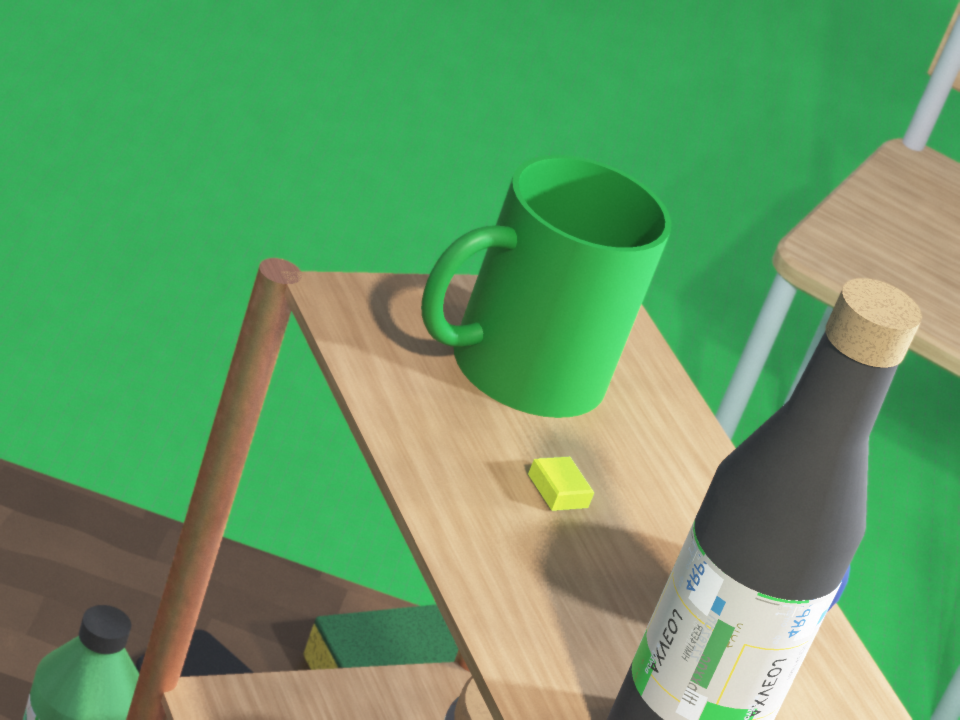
[request] Relative to the camera, is the block near column 561, row 483 nearer than the bottle near column 774, row 531? (yes/no)
[reply] no
[request] please estimate depth for the mug near column 552, row 285
[reply] 1.17 m
[request] I'm wondering how far the bottle near column 774, row 531 is from the block near column 561, row 483.
[reply] 0.22 m
[request] Distance between point column 126, row 356 and the mug near column 552, row 285 please
[reply] 2.04 m
[request] Guess how far point column 279, row 221 is from the lens.
[reply] 3.50 m
[request] Estimate the distance between the camera and point column 71, row 496.
[reply] 1.94 m
[request] is point column 109, row 649 nearer to camera compared to point column 126, row 356
(yes/no)
[reply] yes
